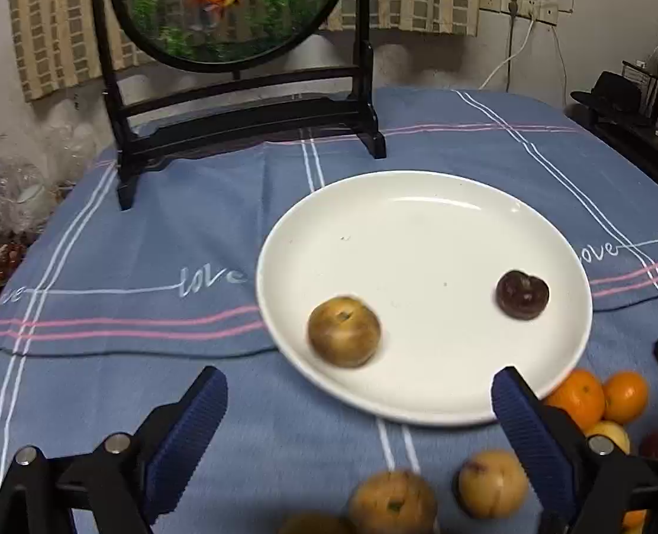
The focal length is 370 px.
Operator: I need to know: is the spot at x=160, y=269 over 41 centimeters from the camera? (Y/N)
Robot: N
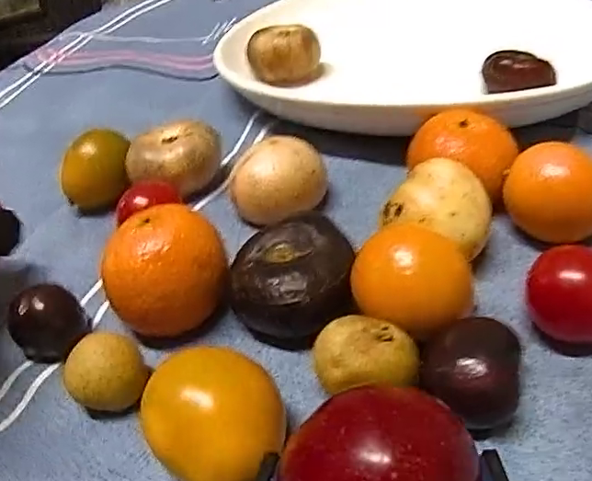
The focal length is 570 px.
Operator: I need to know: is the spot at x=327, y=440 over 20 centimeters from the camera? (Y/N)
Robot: N
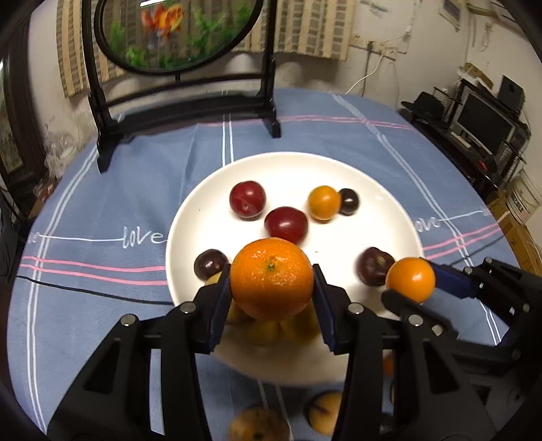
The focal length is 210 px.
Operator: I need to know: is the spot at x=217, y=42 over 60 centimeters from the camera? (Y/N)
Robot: N
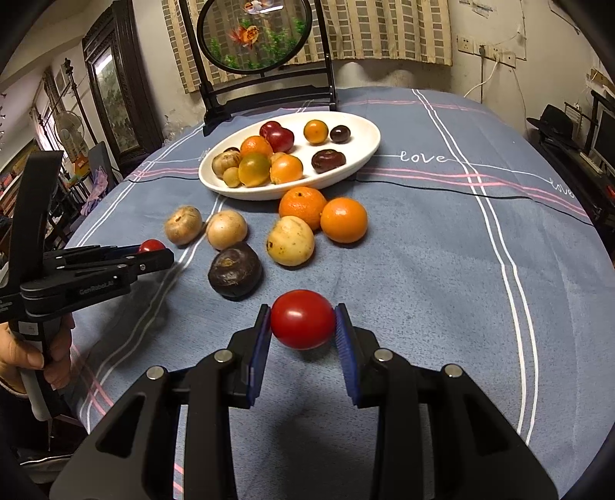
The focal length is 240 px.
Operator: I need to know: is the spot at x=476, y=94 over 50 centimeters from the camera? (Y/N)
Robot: Y
